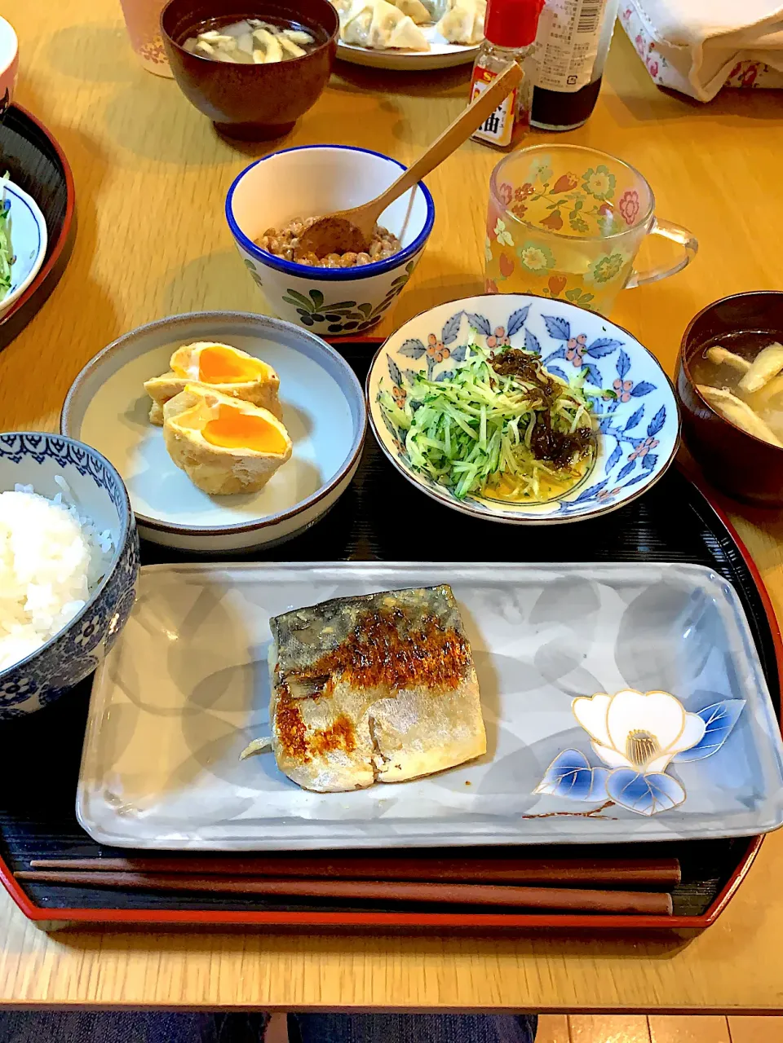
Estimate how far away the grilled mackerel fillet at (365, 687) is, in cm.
36.4
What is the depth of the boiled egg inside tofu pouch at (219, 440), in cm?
42.3
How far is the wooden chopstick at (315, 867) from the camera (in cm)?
33.1
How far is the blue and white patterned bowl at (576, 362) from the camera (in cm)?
46.8
